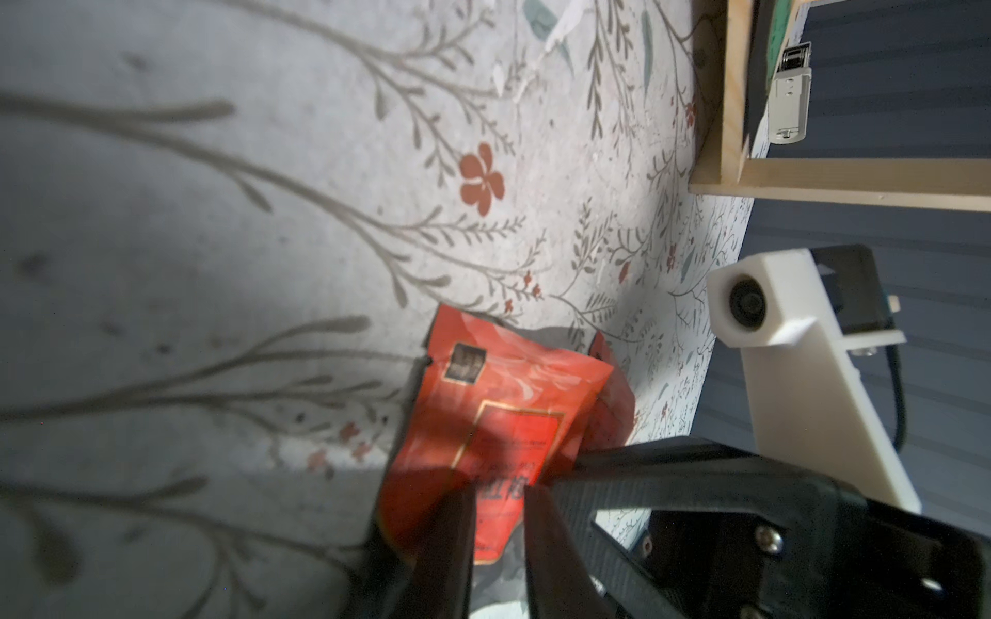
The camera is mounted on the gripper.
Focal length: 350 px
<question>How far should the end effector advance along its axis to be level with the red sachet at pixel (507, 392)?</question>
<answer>0.5 in.</answer>
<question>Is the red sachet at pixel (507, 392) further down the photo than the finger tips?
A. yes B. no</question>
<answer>B</answer>
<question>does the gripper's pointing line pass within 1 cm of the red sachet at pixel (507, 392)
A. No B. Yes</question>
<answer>A</answer>
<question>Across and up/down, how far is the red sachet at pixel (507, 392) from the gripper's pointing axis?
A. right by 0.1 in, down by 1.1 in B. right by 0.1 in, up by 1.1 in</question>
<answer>B</answer>
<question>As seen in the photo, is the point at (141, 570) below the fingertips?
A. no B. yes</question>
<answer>B</answer>
